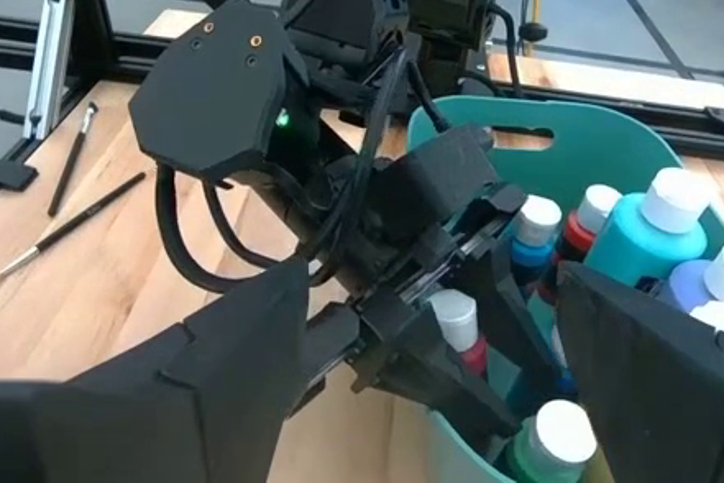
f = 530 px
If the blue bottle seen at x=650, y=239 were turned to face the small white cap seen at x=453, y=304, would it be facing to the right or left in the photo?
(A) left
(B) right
A
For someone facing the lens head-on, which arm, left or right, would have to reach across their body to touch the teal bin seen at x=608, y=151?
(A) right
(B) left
A
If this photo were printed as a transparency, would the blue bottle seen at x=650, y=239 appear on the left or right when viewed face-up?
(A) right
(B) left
A
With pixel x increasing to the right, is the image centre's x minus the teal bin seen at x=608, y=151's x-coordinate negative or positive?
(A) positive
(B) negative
B
